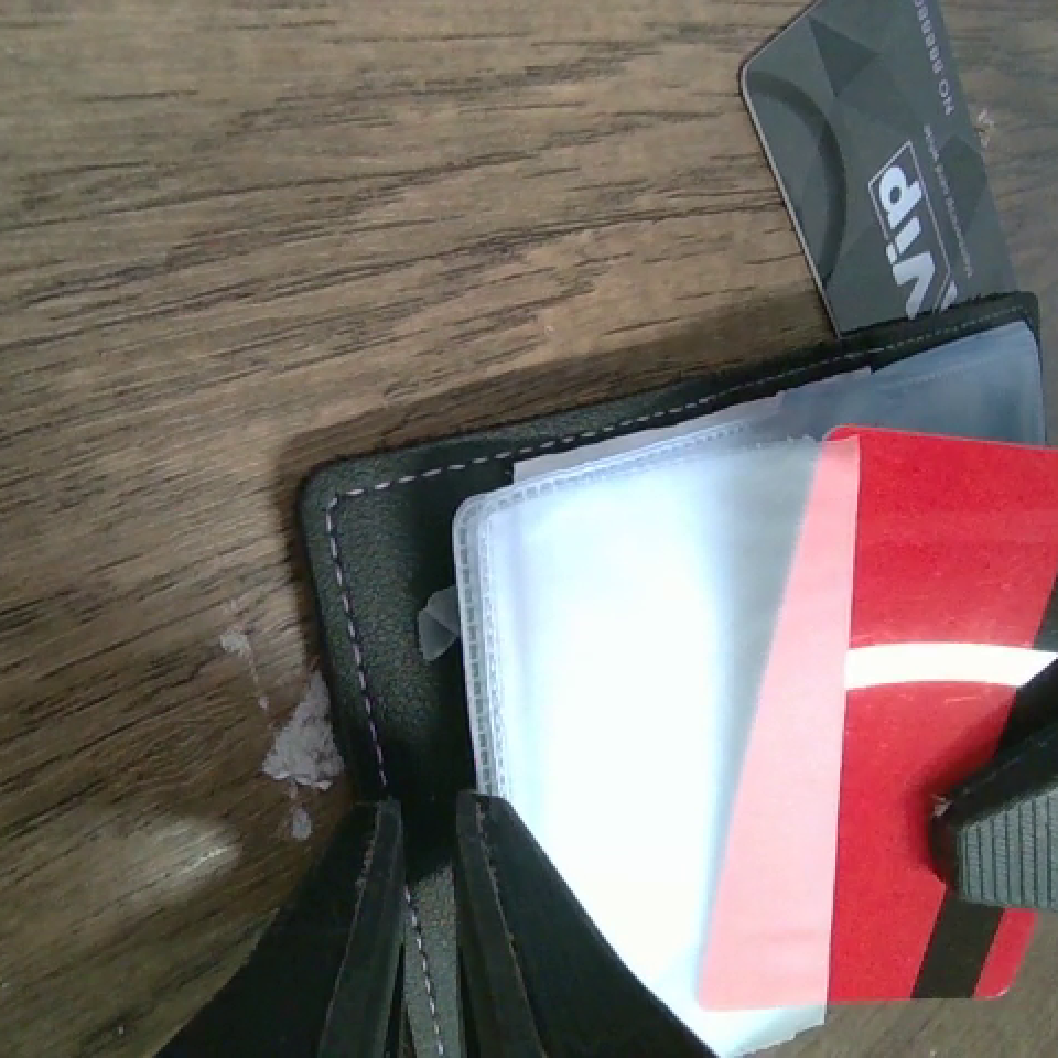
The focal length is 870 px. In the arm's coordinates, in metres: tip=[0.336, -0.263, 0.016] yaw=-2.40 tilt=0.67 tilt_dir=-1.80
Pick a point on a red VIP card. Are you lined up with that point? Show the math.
Red VIP card: pixel (986, 541)
Where the gripper would land if lowered vertically: (414, 840)
Gap right in the image ≈ 0.068 m
Gap up in the image ≈ 0.033 m
Image right, in the arm's axes = (cos(yaw), sin(yaw)) = (cos(-2.40), sin(-2.40)) = (-0.737, -0.675)
Image up, in the arm's axes = (-sin(yaw), cos(yaw)) = (0.675, -0.737)
Move = gap right * image right + gap up * image up = 0.068 * (-0.737, -0.675) + 0.033 * (0.675, -0.737) = (-0.028, -0.070) m
Goal = tip + move = (0.336, -0.263) + (-0.028, -0.070) = (0.308, -0.333) m
Distance to move = sqrt((-0.028)^2 + (-0.070)^2) = 0.075 m
Lined up (within 0.02 m)? 0.075 >= 0.02, so no
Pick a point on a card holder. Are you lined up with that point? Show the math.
Card holder: pixel (375, 512)
Where the gripper would land if lowered vertically: (414, 840)
Gap right in the image ≈ -0.005 m
Gap up in the image ≈ 0.037 m
Image right, in the arm's axes = (cos(yaw), sin(yaw)) = (cos(-2.40), sin(-2.40)) = (-0.737, -0.675)
Image up, in the arm's axes = (-sin(yaw), cos(yaw)) = (0.675, -0.737)
Move = gap right * image right + gap up * image up = -0.005 * (-0.737, -0.675) + 0.037 * (0.675, -0.737) = (0.029, -0.024) m
Goal = tip + move = (0.336, -0.263) + (0.029, -0.024) = (0.365, -0.287) m
Distance to move = sqrt(0.029^2 + (-0.024)^2) = 0.038 m
Lined up (within 0.02 m)? 0.038 >= 0.02, so no
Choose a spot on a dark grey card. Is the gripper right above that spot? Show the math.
Dark grey card: pixel (854, 98)
Where the gripper would land if lowered vertically: (414, 840)
Gap right in the image ≈ 0.082 m
Gap up in the image ≈ 0.100 m
Image right, in the arm's axes = (cos(yaw), sin(yaw)) = (cos(-2.40), sin(-2.40)) = (-0.737, -0.675)
Image up, in the arm's axes = (-sin(yaw), cos(yaw)) = (0.675, -0.737)
Move = gap right * image right + gap up * image up = 0.082 * (-0.737, -0.675) + 0.100 * (0.675, -0.737) = (0.007, -0.129) m
Goal = tip + move = (0.336, -0.263) + (0.007, -0.129) = (0.343, -0.392) m
Distance to move = sqrt(0.007^2 + (-0.129)^2) = 0.129 m
Lined up (within 0.02 m)? 0.129 >= 0.02, so no
